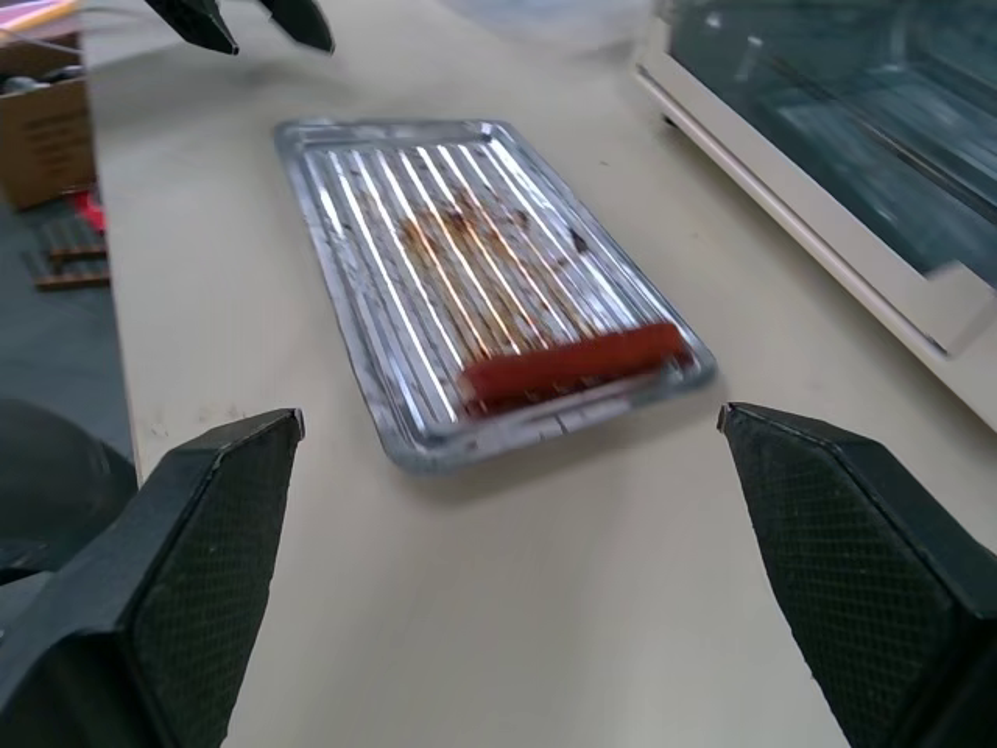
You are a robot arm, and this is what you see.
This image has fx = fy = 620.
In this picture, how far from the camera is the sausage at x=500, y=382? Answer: approximately 22.5 centimetres
